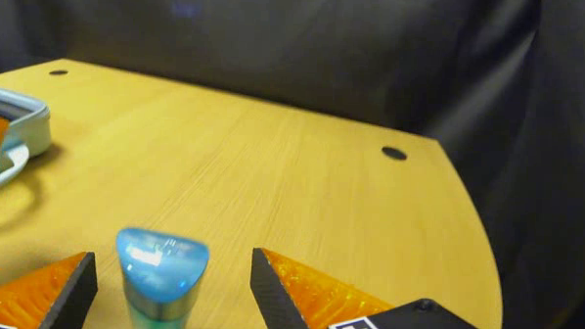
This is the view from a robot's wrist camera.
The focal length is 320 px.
Which is at a greater distance from the camera, the spot at (406, 239) or the spot at (72, 202)? Answer in a sentence. The spot at (406, 239) is the farther one.
Say the depth of the spot at (99, 102). (in inches) Answer in a sentence. The depth is 21.9 inches.
Please compare the spot at (369, 318) and the spot at (92, 42) and say which is nearer to the camera. Answer in a sentence. That would be the spot at (369, 318).
What distance separates the spot at (369, 318) from the spot at (92, 42)? (in inches) Tell me briefly. About 37.8 inches, straight-line.
For the spot at (373, 90) and the spot at (287, 294), whose distance to the camera is larger? Tell me briefly. the spot at (373, 90)
